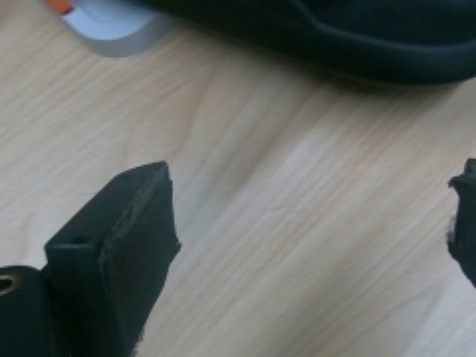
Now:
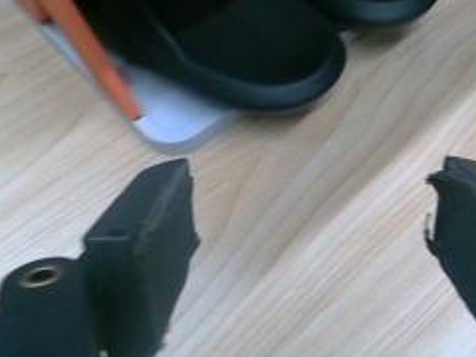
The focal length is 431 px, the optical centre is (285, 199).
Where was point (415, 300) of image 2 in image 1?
[420, 214]
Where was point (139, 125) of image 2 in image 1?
[71, 21]
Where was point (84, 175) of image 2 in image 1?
[14, 89]
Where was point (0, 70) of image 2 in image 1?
out of view
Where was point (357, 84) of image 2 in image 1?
out of view
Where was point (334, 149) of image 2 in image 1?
hidden
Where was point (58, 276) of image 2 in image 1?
on the gripper
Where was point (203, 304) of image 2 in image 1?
hidden
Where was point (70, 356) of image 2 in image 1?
on the gripper
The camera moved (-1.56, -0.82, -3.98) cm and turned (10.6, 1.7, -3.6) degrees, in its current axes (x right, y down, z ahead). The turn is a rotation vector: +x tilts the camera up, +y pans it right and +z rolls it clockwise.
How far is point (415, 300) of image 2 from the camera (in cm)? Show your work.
Match in image 1: (420, 214)
Lens distortion: small
Without the rotation = (420, 214) rotated by (-10.6, -1.7, 3.6) degrees = (406, 303)
Parallax in x = 406 − 415 = -9 px, too small to triangulate
Estimated depth ≈ 20.5 cm
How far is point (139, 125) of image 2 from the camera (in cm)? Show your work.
Match in image 1: (71, 21)
Lens distortion: small
Without the rotation = (71, 21) rotated by (-10.6, -1.7, 3.6) degrees = (77, 94)
Parallax in x = 77 − 139 = -62 px
Pixels from centre = 77 − 285 = -208 px
Depth = (focal length × move right − pixels from centre × move ahead) / parallax = (431 × (-1.56) − (-208) × (-3.98)) / (-62) = (-672.36 − 827.84) / (-62) = -1500.2 / (-62) = 24.2 cm
